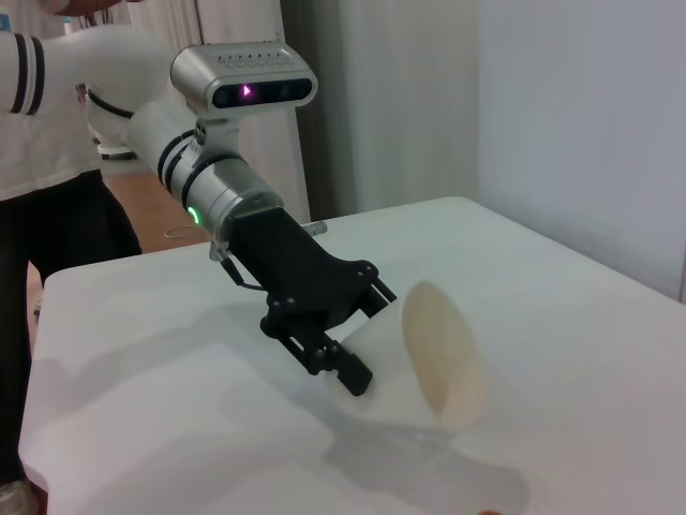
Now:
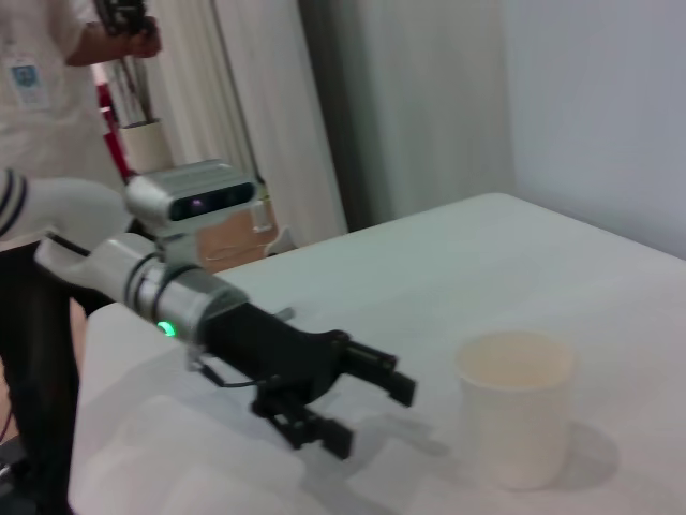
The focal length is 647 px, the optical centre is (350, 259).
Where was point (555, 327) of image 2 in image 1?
[503, 328]
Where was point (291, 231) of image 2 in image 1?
hidden
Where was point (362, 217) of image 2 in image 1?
[327, 213]
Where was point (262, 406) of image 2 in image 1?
moved
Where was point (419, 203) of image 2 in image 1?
[384, 202]
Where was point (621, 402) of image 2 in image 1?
[557, 401]
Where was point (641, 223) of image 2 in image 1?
[592, 239]
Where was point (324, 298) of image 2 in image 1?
hidden
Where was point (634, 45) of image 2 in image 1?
[601, 69]
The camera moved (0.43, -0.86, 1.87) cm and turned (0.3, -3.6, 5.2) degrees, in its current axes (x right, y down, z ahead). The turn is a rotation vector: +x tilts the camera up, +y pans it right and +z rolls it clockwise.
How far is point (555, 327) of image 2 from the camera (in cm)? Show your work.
Match in image 1: (503, 328)
Lens distortion: small
Corrected for the turn = (503, 328) rotated by (-0.3, 3.6, -5.2) degrees = (553, 316)
Parallax in y = 316 - 327 = -11 px
Pixels from centre = 316 - 259 = 57 px
Depth = (focal length * move down - pixels from centre * move ahead) / parallax = (647 * (-0.86) - 57 * 1.87) / (-11) = (-556.42 - 106.59) / (-11) = -663.01 / (-11) = 60.3 cm
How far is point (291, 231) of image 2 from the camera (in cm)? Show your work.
Match in image 1: hidden, so can't triangulate
Depth: about 246.7 cm
